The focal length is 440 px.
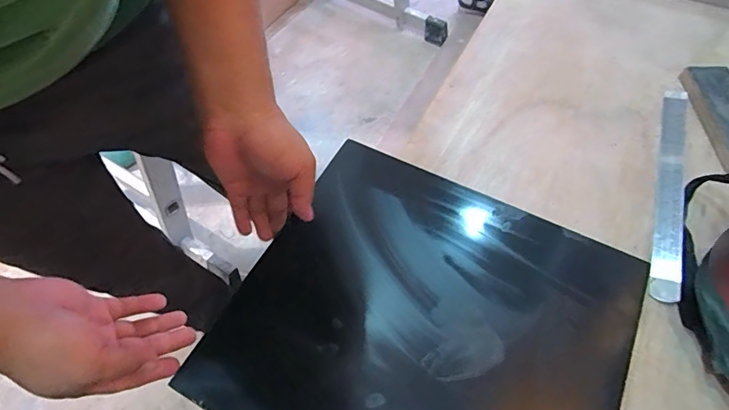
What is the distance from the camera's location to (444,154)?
1.909 ft

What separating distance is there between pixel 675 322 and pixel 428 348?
0.260 meters

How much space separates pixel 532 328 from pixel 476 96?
0.334m

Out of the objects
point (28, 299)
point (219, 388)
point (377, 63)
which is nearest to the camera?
point (28, 299)

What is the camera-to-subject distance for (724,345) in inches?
16.04

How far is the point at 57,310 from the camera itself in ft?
1.073

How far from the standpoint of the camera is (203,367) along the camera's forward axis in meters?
0.423

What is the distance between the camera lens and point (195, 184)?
3.945 ft

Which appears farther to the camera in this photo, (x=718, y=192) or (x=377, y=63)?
(x=377, y=63)

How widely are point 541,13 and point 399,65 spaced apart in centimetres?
73.5

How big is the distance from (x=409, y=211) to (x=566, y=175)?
8.48 inches

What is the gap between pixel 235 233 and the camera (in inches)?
44.76

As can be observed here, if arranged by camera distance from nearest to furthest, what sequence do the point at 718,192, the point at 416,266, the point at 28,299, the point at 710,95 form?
the point at 28,299
the point at 416,266
the point at 718,192
the point at 710,95

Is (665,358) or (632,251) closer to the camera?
(665,358)

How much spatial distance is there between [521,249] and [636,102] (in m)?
0.327

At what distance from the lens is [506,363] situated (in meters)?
0.416

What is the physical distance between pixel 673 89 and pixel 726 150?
119 millimetres

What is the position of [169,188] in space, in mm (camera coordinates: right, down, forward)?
(-417, -36, 936)

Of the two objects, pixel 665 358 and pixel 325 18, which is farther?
pixel 325 18

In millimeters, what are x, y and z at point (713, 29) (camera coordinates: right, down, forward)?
(549, -275, 687)

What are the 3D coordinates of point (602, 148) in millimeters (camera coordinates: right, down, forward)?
(319, -75, 586)

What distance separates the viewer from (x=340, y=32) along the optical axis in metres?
1.513

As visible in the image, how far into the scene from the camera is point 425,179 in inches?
21.03
